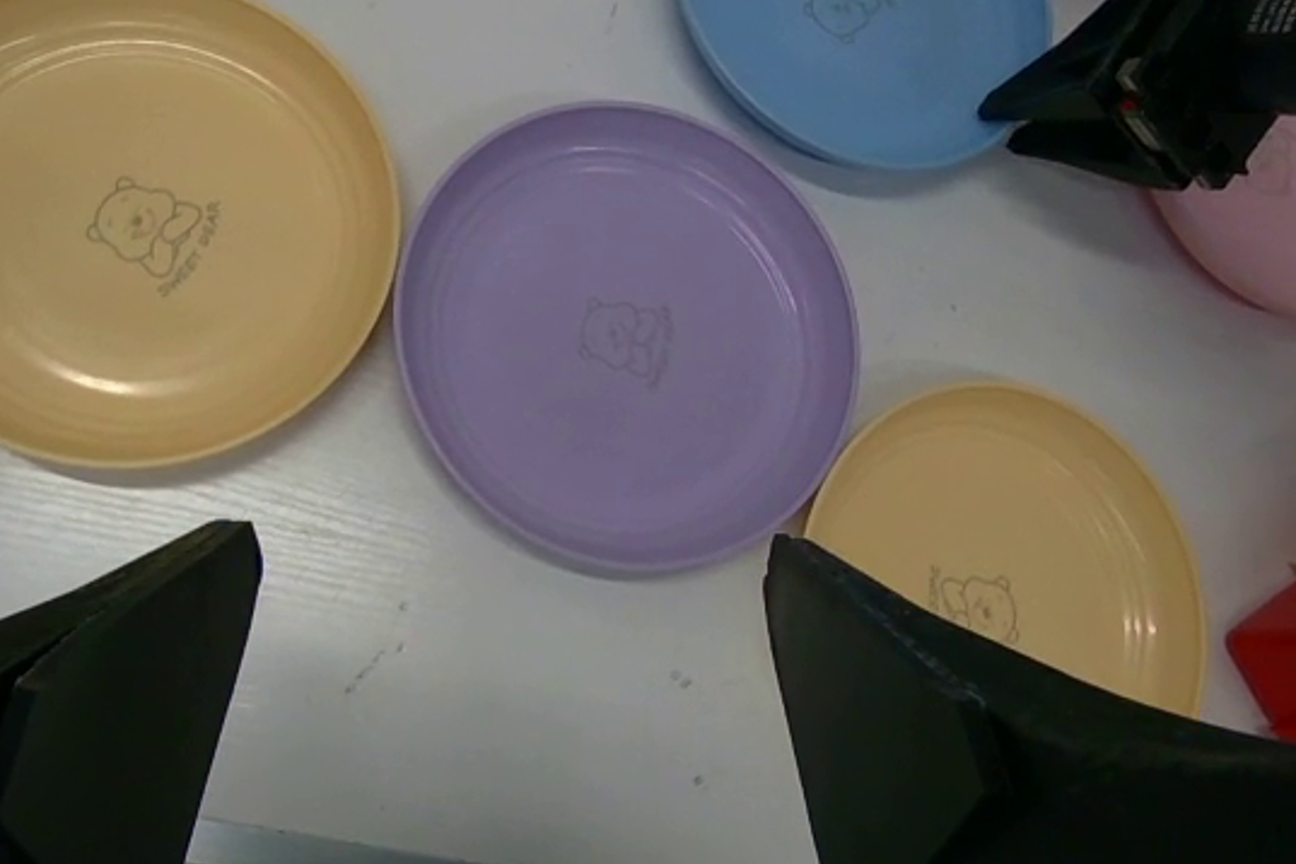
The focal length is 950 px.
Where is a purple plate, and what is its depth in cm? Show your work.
Pixel: (626, 327)
Endpoints: (455, 167), (796, 508)
Apparent span = √((796 - 455)² + (508 - 167)²) = 482 px
Real span ≈ 20.3 cm
Distance = focal length · real span / apparent span = 950 · 20.3 / 482 = 40.0 cm
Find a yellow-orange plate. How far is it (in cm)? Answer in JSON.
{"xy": [117, 201], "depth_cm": 37.4}
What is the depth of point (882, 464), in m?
0.421
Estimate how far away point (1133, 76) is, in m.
0.370
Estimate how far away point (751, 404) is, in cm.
41.8
